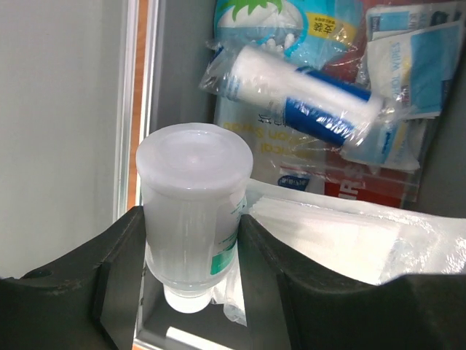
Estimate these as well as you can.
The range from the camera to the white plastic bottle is 4.7 in.
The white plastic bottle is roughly 1.5 in across.
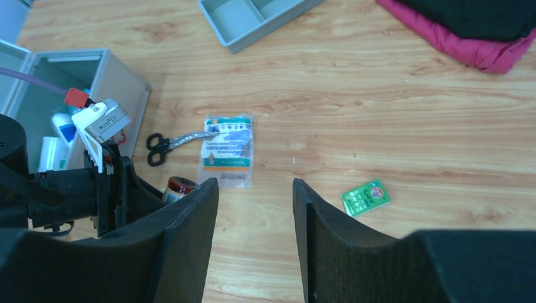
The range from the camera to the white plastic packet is 17.8 in.
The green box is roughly 1.3 in across.
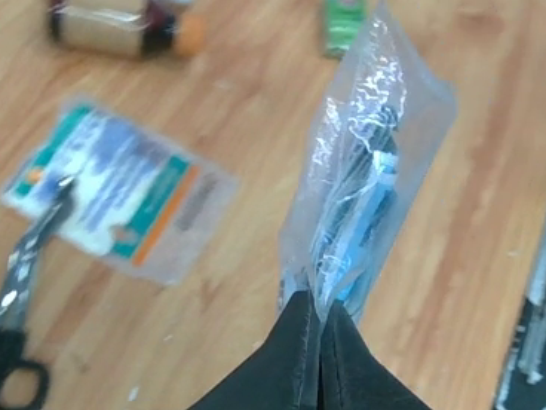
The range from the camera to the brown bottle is 16.5 in.
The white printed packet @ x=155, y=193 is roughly 4.6 in across.
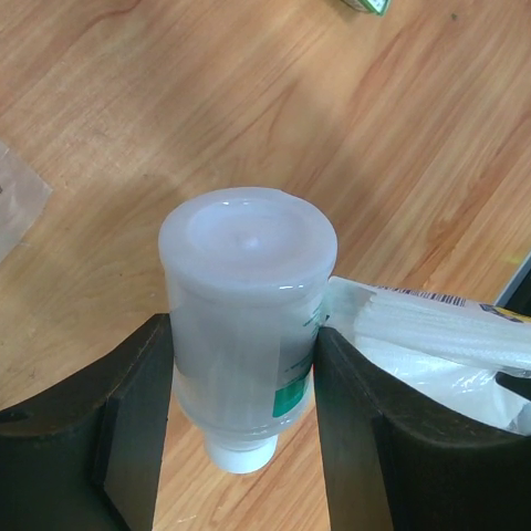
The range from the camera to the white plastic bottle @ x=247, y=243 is 4.8 in.
